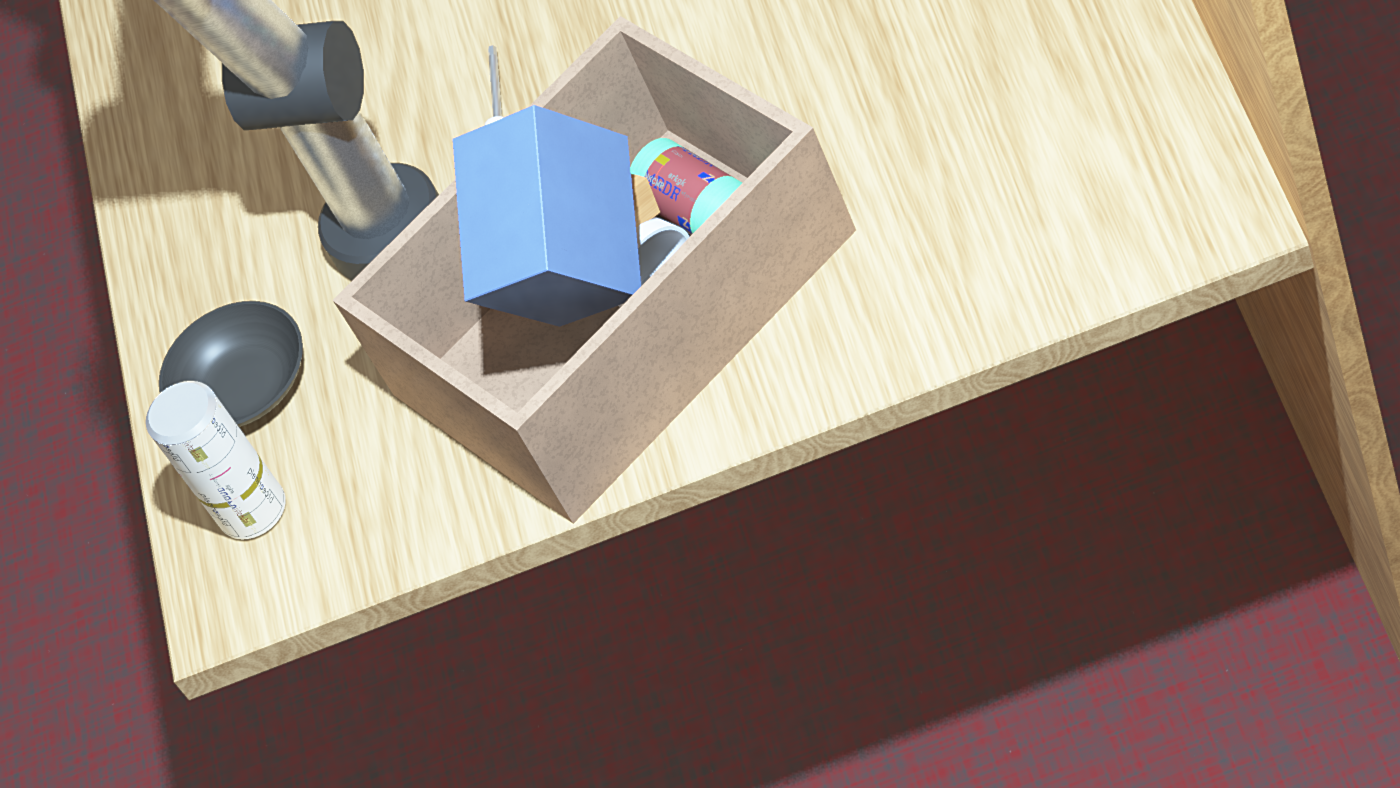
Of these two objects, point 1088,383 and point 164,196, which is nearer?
point 164,196

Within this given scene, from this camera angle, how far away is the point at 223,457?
2.34 metres

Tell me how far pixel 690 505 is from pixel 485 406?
0.18 meters

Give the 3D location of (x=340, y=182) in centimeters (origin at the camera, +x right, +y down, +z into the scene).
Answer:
(-26.3, -15.5, 244.5)

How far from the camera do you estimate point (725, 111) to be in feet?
7.85

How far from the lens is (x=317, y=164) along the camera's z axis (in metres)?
2.43

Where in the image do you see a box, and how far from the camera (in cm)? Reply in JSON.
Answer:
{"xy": [546, 217], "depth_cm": 225.8}

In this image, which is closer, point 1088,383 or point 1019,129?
point 1019,129

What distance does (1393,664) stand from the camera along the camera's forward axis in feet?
9.36

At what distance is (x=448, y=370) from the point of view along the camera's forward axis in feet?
7.52

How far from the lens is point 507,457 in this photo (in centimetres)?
233.0

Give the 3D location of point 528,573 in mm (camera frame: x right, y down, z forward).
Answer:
(-163, 171, 3176)

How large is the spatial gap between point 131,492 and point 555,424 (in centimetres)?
120.9

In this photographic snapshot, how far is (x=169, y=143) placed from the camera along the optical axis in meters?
2.67

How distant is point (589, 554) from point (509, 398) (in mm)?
768

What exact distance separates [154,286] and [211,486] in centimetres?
28.4

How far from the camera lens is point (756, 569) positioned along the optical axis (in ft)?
10.18

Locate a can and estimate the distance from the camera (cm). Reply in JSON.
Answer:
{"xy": [215, 459], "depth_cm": 233.5}

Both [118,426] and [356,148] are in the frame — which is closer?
[356,148]
